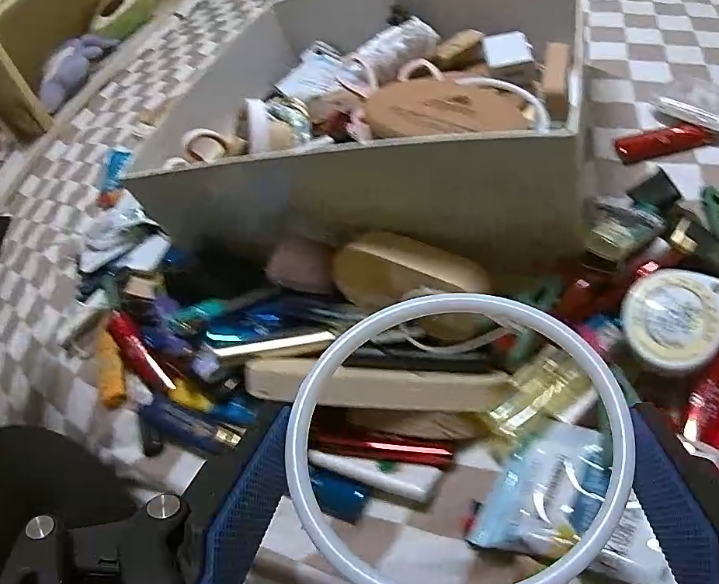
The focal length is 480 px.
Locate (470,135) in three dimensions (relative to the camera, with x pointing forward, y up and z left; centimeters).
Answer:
(19.3, 6.7, -4.6)

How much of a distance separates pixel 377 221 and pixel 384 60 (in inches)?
6.76

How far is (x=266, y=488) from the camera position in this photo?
0.094m

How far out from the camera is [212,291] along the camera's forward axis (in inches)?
12.77

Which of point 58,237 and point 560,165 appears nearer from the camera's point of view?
point 560,165

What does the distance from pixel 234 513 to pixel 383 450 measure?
0.527 feet

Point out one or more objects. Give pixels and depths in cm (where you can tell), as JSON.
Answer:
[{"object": "ring", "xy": [461, 450]}, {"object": "container", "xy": [380, 189], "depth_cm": 23.8}]

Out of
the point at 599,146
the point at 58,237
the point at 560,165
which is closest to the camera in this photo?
the point at 560,165

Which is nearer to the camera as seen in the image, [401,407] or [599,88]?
[401,407]

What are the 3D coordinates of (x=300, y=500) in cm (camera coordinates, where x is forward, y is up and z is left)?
(9.9, -4.5, 1.5)

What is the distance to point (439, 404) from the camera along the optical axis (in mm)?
220

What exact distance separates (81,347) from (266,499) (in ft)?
1.232

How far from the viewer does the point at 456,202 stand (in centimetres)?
22.9

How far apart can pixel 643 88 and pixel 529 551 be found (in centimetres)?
37.2

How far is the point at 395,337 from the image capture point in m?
0.233

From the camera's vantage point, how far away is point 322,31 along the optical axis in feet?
1.458

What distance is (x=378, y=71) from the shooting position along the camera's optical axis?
35.9 cm

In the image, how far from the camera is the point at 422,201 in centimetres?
23.6
